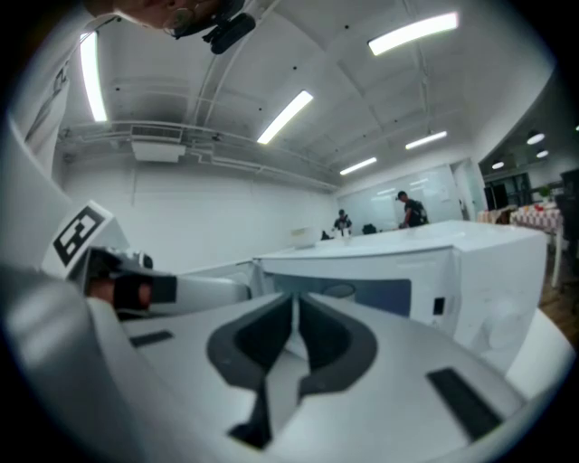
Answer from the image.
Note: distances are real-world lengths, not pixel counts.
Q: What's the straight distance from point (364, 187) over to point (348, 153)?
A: Roughly 152 cm.
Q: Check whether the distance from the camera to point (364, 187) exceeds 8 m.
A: No.
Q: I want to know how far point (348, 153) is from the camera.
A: That's 406 cm.
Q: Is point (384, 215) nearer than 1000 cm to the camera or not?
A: Yes.
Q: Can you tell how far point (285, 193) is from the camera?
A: 412 cm, roughly.
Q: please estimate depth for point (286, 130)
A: Maybe 310 cm.
